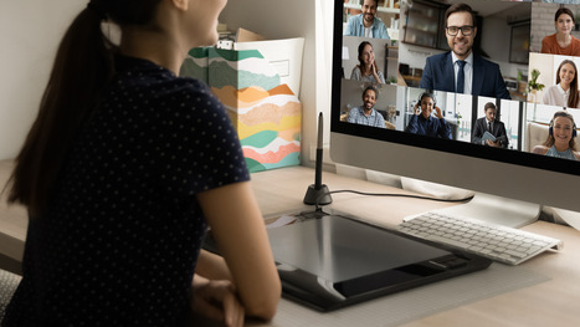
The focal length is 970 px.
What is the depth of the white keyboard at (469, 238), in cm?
171.7
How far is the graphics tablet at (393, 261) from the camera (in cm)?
156.2
